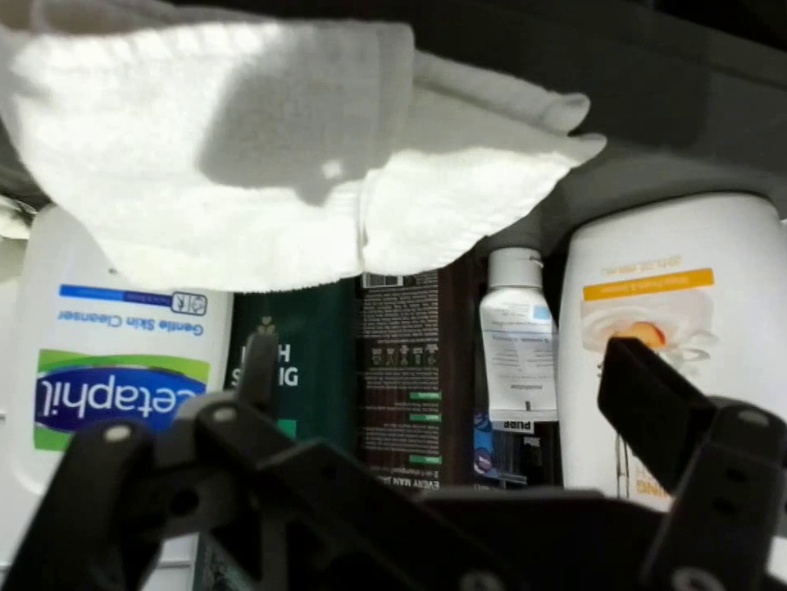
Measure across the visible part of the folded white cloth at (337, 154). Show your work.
Physical size ~ 17.4 cm
Edge pixels: (9, 134), (575, 169)
Apparent size = sqrt((575 - 9)**2 + (169 - 134)**2) = 567 px
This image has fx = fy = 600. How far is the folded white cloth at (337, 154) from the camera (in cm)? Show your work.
Distance from the camera = focal length * physical size / apparent size = 600 * 17.4 / 567 = 18.4 cm
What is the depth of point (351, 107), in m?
0.162
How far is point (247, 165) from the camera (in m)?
0.179
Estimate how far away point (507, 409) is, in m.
0.312
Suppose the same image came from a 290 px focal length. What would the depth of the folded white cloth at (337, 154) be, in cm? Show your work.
Distance from the camera = focal length * physical size / apparent size = 290 * 17.4 / 567 = 8.9 cm
